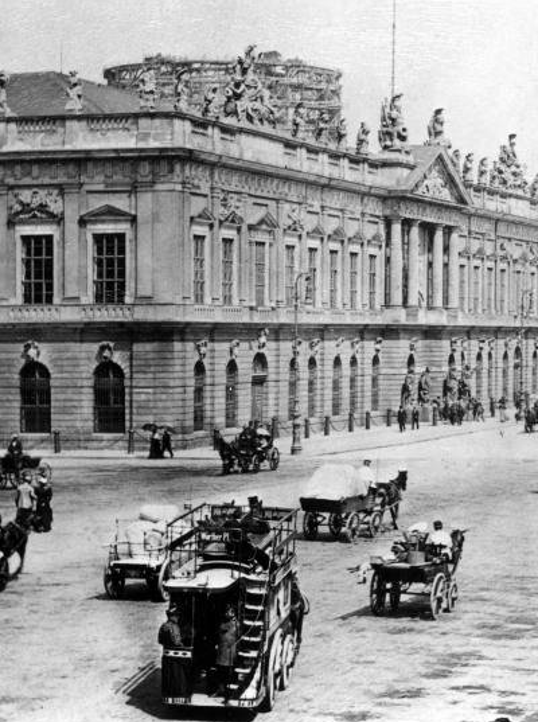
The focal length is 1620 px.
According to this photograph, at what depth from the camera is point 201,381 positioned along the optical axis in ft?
203

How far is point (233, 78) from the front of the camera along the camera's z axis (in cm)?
6641

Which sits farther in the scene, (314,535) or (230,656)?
(314,535)

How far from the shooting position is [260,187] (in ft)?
220

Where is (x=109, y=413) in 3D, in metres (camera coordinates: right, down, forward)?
(-5.88, 1.94, 59.74)

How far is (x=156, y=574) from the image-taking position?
2590 cm

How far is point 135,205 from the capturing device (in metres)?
59.5

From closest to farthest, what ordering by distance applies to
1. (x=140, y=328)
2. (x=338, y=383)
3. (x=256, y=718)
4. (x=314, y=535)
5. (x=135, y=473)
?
(x=256, y=718) → (x=314, y=535) → (x=135, y=473) → (x=140, y=328) → (x=338, y=383)

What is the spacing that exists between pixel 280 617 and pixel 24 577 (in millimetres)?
9453

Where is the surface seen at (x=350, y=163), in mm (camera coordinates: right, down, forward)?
(3930, -9550, 78268)

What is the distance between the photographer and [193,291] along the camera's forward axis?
60697 mm

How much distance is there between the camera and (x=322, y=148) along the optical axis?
73.8 metres

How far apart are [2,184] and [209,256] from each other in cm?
836

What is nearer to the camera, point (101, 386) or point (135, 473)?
point (135, 473)

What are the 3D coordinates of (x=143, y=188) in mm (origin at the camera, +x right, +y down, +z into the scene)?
(-4607, -6307, 59305)

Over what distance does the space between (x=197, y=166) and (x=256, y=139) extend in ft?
21.2

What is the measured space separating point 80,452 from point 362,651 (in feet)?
121

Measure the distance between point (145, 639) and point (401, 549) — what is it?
455 cm

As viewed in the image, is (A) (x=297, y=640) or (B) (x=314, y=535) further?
(B) (x=314, y=535)

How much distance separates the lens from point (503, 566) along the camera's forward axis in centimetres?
2979

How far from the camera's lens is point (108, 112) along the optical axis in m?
61.9

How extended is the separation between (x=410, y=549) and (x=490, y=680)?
4.89 meters

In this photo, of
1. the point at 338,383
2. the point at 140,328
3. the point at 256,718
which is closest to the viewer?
the point at 256,718
